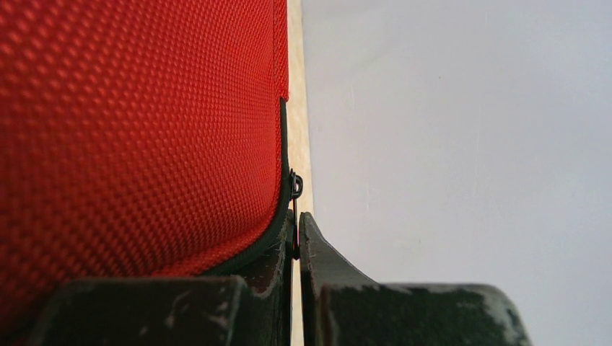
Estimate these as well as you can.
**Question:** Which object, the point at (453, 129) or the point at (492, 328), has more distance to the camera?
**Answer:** It's the point at (453, 129).

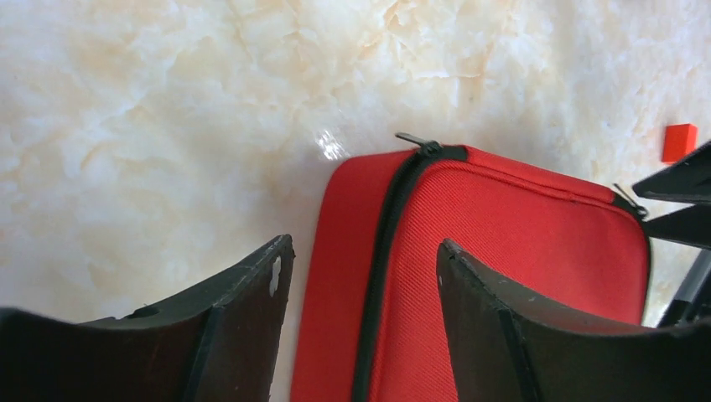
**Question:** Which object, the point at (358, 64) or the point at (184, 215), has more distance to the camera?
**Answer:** It's the point at (358, 64).

